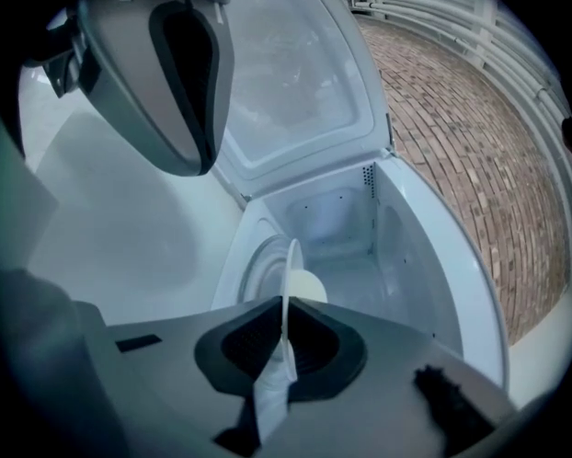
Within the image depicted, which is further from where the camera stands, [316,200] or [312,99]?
[316,200]

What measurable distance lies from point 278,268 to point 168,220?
0.546 feet

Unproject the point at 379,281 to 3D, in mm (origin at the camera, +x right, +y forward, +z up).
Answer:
(212, 270, -121)

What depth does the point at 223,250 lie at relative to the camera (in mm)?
179

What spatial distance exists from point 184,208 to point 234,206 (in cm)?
8.3

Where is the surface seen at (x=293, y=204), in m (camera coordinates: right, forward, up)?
(0.013, 0.222, 0.039)

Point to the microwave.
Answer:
[423,241]

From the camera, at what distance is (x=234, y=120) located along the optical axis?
0.482 ft

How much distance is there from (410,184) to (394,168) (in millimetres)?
33

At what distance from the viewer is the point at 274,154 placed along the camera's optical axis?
0.17m

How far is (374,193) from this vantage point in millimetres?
178

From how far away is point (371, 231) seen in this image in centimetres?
25.1

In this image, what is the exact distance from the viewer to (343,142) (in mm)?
144

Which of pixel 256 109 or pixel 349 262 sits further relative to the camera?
pixel 349 262

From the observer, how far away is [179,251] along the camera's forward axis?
12.8cm

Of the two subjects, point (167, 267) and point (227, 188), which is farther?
point (227, 188)

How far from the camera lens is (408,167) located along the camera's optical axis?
0.11 meters

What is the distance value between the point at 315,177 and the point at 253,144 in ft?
0.32
